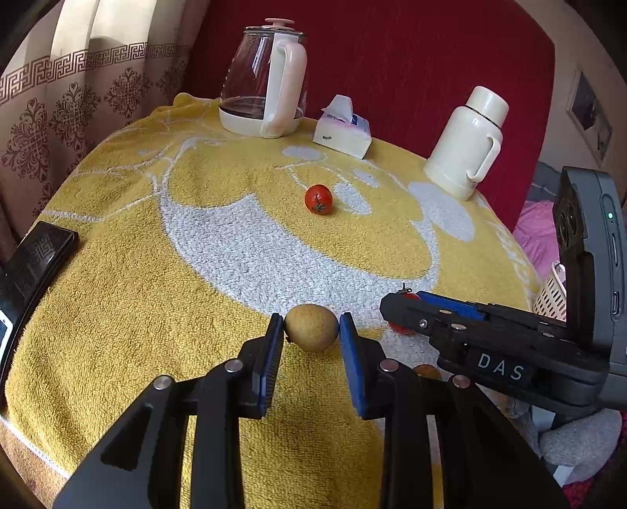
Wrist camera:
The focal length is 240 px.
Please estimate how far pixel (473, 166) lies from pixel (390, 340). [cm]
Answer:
My estimate is 40.9cm.
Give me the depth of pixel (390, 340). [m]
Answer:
It's about 0.157m away.
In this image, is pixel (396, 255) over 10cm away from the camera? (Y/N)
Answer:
Y
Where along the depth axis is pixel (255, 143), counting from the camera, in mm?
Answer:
Maybe 314mm.
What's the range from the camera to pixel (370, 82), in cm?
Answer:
It's 72.1cm away.
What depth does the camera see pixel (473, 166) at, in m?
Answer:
0.367m, roughly.
